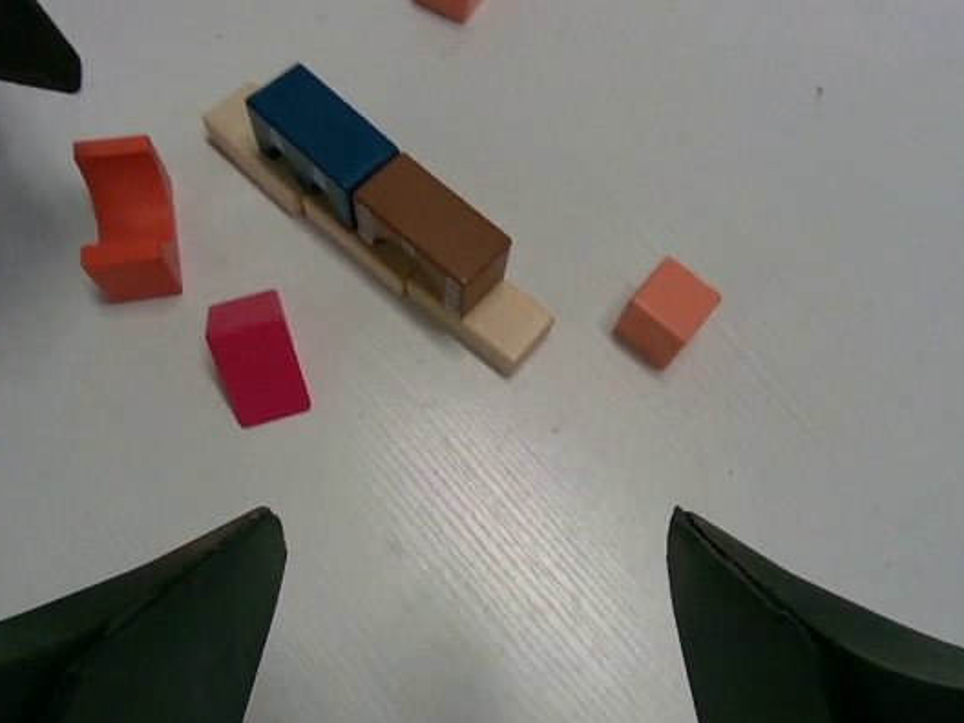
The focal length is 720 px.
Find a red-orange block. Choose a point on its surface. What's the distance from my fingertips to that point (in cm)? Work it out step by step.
Where the fingertips would meet: pixel (474, 528), depth ≈ 14.9 cm
Red-orange block: pixel (672, 305), depth ≈ 29.7 cm
Ahead = object depth - fingertip depth = 29.7 - 14.9 = 14.8 cm
Right of the fingertips ≈ 7.6 cm
Down from the fingertips ≈ -7.6 cm
Distance = sqrt(ahead^2 + right^2 + down^2) = sqrt(14.8^2 + 7.6^2 + (-7.6)^2) = 18.3 cm
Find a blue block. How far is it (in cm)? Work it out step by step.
Location: (303, 123)
Edge pixels: (293, 171), (350, 107)
Size in pixels = sqrt((350 - 293)^2 + (171 - 107)^2) = 86 px
Physical size ≈ 3.5 cm
Depth = focal length * physical size / size in pixels = 720 * 3.5 / 86 = 29.3 cm
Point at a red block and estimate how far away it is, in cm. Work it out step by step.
Location: (251, 342)
Edge pixels: (236, 300), (273, 418)
Size in pixels = sqrt((273 - 236)^2 + (418 - 300)^2) = 124 px
Physical size ≈ 5.2 cm
Depth = focal length * physical size / size in pixels = 720 * 5.2 / 124 = 30.2 cm
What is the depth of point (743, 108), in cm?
36.8
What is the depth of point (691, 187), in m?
0.35
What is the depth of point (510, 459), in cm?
30.2
